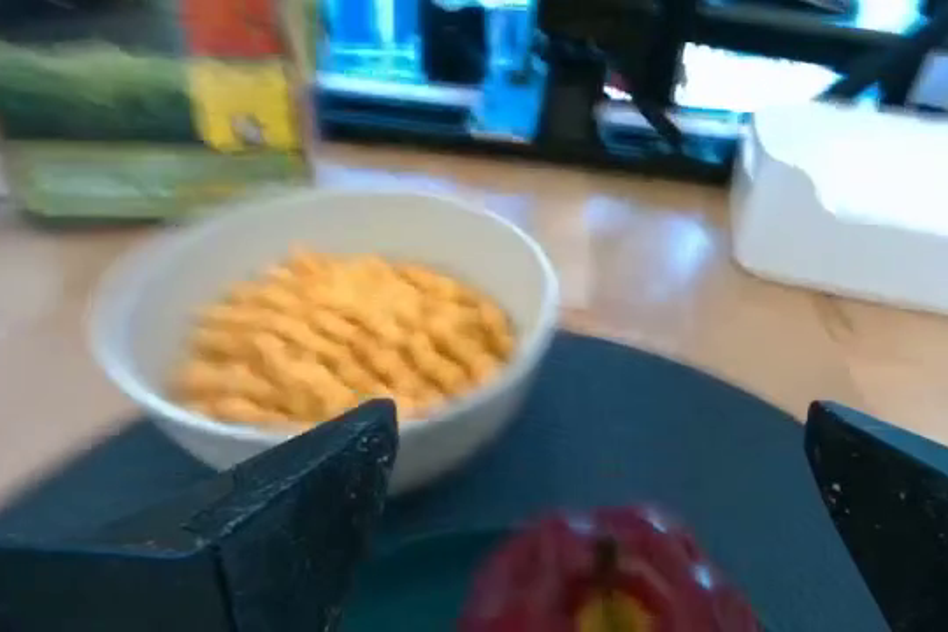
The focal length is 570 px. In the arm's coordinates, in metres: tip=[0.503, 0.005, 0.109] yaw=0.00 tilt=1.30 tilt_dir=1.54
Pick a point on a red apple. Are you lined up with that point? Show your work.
Red apple: pixel (604, 571)
Where the gripper would land, going straight down: below the image
Error right in the image: about 0.004 m
Error up in the image: about -0.016 m (measured in the arm's xy plane; from this camera angle, the point appears above the landing spot)
Image right, in the arm's axes = (cos(yaw), sin(yaw)) = (cos(0.00), sin(0.00)) = (1.000, 0.000)
Image up, in the arm's axes = (-sin(yaw), cos(yaw)) = (0.000, 1.000)
Move = error right * image right + error up * image up = 0.004 * (1.000, 0.000) + (-0.016) * (0.000, 1.000) = (0.004, -0.016) m
Goal = tip + move = (0.503, 0.005) + (0.004, -0.016) = (0.507, -0.011) m
Distance to move = sqrt(0.004^2 + (-0.016)^2) = 0.016 m
Lined up (within 0.02 m)? 0.016 < 0.02, so yes
